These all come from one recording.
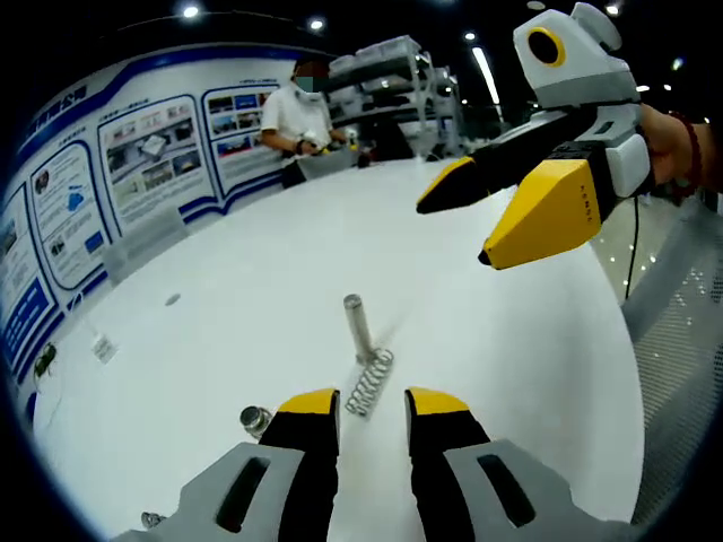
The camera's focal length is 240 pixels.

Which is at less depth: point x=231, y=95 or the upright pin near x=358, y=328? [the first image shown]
It's the upright pin near x=358, y=328.
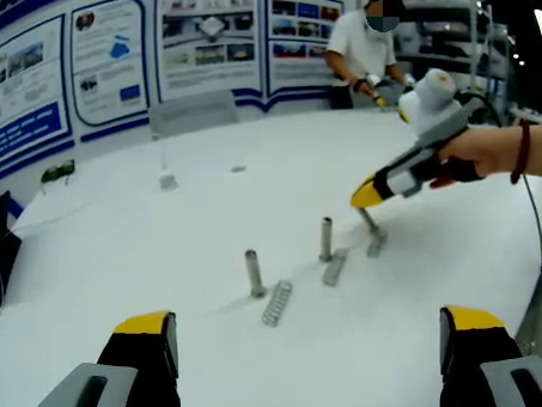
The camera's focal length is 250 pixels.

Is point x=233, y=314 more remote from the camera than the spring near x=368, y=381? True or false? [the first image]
true
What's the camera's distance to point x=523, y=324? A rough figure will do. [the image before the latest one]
Maybe 17 cm.
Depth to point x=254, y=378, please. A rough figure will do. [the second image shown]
Its depth is about 18 cm.
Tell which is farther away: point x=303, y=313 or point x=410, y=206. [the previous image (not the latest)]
Point x=410, y=206 is further away.
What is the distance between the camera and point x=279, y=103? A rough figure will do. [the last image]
Around 242 cm.
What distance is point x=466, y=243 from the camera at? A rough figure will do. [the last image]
Somewhere near 28 cm.
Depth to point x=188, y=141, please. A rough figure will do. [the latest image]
The depth is 90 cm.
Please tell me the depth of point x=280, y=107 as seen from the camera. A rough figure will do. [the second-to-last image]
Maybe 108 cm.
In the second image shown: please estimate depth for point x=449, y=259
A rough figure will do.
Somewhere near 27 cm.
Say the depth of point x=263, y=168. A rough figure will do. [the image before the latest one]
Maybe 214 cm.
